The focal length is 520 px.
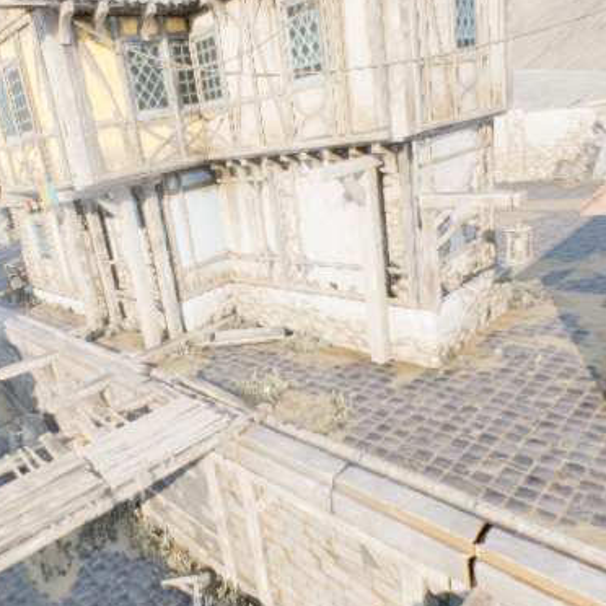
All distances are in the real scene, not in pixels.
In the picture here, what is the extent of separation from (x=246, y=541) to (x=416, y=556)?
3.64m

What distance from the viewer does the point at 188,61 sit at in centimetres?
1020

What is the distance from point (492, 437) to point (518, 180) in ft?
70.4

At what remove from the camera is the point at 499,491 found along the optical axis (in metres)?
6.71

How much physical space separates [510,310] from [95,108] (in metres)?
9.26

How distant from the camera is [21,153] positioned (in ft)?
32.6

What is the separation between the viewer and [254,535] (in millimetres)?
8423

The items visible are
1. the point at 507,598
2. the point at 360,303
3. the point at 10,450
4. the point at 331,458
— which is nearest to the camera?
the point at 507,598

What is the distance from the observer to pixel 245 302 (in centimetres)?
1238

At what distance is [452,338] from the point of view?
32.9ft

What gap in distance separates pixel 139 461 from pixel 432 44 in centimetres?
773

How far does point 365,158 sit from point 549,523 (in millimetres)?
5574

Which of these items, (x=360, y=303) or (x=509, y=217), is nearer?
(x=360, y=303)

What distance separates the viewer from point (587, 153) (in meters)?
24.2

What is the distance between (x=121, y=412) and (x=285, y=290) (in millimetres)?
4404

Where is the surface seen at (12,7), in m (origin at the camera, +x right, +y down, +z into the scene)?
(-4.51, -4.60, 7.25)

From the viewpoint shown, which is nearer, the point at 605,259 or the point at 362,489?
the point at 362,489

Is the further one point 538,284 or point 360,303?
point 538,284

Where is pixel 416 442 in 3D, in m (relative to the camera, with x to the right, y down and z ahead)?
(1.49, 1.91, 7.71)

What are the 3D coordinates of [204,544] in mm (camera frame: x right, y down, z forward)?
(-1945, 4623, 10046)

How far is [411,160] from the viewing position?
882cm

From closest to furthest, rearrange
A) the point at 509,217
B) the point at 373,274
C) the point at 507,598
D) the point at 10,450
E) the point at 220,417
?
the point at 507,598 < the point at 220,417 < the point at 373,274 < the point at 10,450 < the point at 509,217

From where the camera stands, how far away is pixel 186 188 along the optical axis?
11.3m
